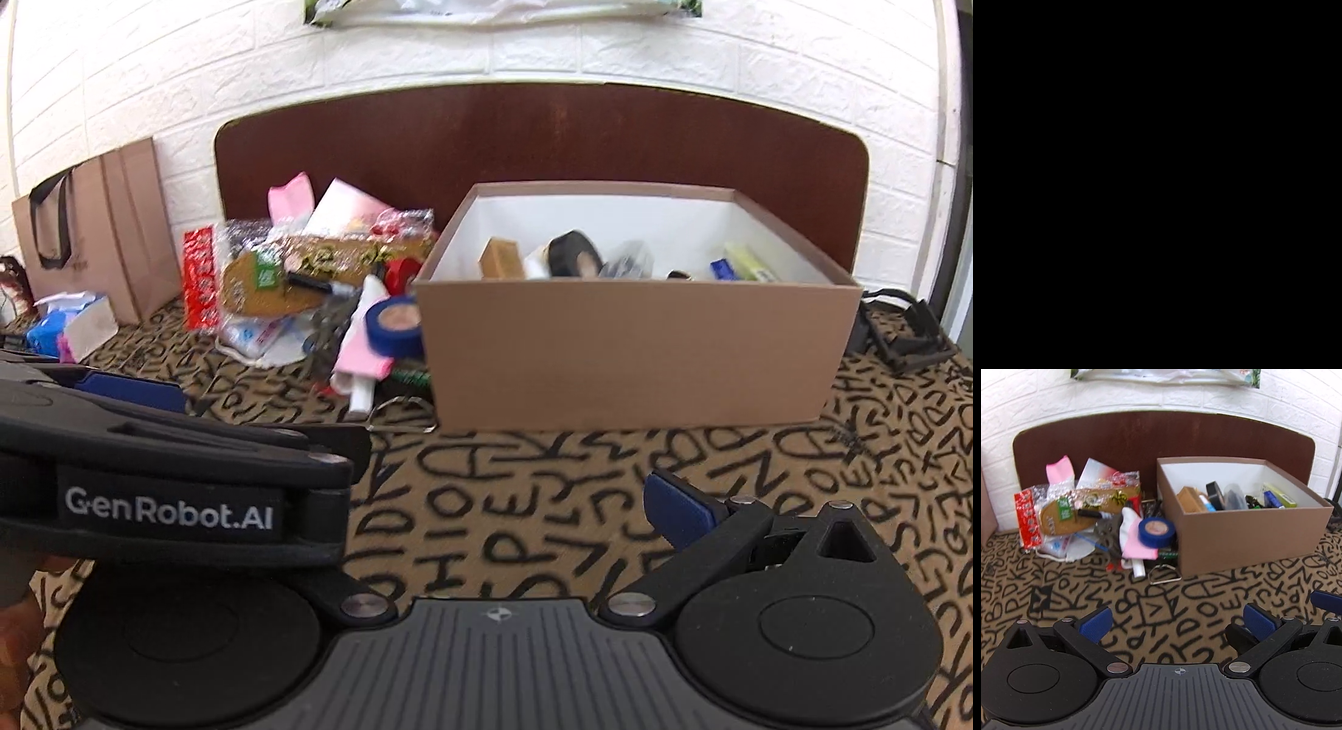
- How long would a straight line from the tan wooden block seen at (1190,498) to the yellow-green carton seen at (1279,498) be? Measure in mm.
- approximately 237 millimeters
- How long would a straight line from the brown printed pack seen at (1081,507) to the red packet seen at (1027,520) be? Measure in mm.
- approximately 103 millimeters
- How long would a straight line from the point at (1110,396) to the point at (1227,569) be? Measure in mm.
- approximately 447 millimeters
- How long would a straight line from the point at (1114,545) to the point at (1169,499) be? Measure in mm.
- approximately 116 millimeters
- How long would a straight line from the point at (1172,457) to the point at (1319,496) be? Measure in mm.
- approximately 330 millimeters
- The point at (1169,499) or the yellow-green carton seen at (1279,498): which one is nearer the camera?
- the point at (1169,499)
- Determine whether the point at (1172,457) is positioned at a distance of less than 1000 millimeters from the camera.
- yes
